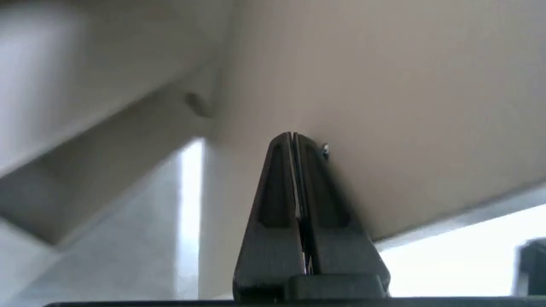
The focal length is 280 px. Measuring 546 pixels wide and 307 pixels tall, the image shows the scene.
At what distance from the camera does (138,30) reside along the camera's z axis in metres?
0.372

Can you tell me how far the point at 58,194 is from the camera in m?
0.473

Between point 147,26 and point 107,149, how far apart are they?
269mm

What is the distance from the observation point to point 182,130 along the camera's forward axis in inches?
23.75

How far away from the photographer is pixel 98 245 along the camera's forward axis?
551 millimetres

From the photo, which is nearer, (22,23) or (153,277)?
(22,23)

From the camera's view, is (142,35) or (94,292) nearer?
(142,35)

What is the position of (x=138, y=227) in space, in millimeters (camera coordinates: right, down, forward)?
(-284, 150, 590)

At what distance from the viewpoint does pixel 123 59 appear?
1.128ft

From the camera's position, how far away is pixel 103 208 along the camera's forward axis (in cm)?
49.6

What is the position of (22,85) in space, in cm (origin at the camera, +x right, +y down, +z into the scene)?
(-25.4, -7.2, 28.1)

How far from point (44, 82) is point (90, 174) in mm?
259

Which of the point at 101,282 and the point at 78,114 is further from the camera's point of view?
the point at 101,282

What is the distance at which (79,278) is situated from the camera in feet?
1.703

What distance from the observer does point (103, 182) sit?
51.2 cm

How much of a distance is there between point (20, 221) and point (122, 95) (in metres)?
0.303

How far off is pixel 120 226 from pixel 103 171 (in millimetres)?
133

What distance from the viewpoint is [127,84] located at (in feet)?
1.093

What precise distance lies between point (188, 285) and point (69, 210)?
0.277 metres

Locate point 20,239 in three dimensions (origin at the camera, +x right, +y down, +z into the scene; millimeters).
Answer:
(-386, 127, 424)

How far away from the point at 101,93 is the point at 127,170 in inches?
10.17
